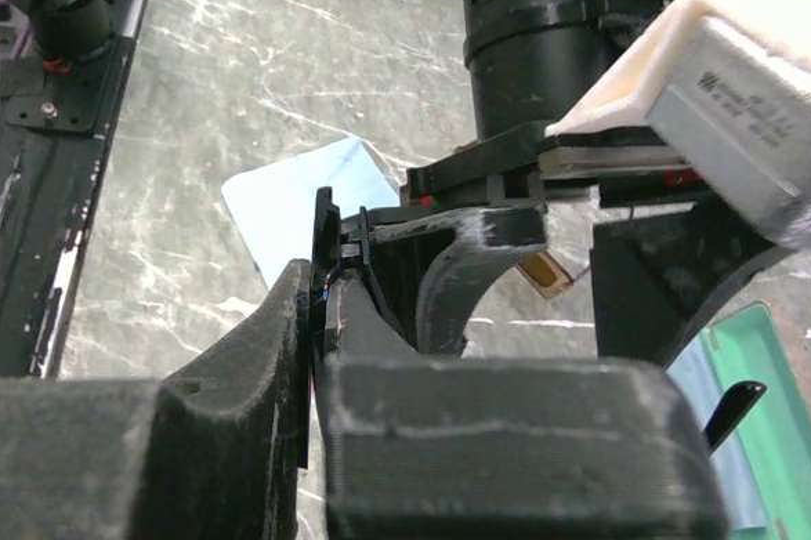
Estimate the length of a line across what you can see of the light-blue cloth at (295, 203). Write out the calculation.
Actual size ≈ 13.5 cm
Endpoints: (243, 237), (370, 155)
Apparent size = √((370 − 243)² + (237 − 155)²) = 151 px
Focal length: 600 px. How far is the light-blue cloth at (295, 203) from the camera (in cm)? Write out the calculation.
Distance from the camera = focal length × actual size ÷ apparent size = 600 × 13.5 ÷ 151 = 53.6 cm
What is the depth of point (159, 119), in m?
0.521
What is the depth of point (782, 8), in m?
0.102
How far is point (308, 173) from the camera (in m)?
0.517
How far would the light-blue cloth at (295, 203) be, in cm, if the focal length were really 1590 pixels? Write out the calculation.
Distance from the camera = focal length × actual size ÷ apparent size = 1590 × 13.5 ÷ 151 = 142.2 cm
